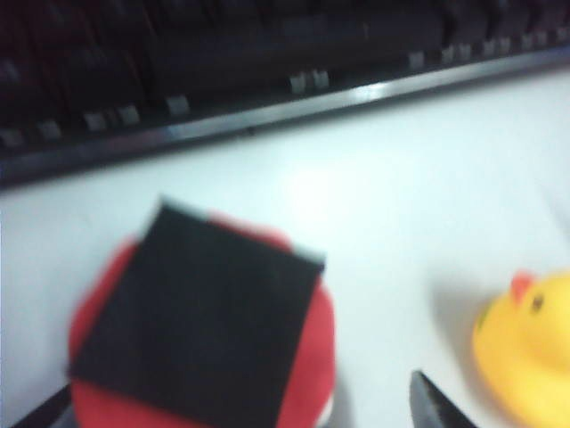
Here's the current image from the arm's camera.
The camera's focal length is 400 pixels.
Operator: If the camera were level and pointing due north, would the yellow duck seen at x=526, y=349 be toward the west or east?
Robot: east
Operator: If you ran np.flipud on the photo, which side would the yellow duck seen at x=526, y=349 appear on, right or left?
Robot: right
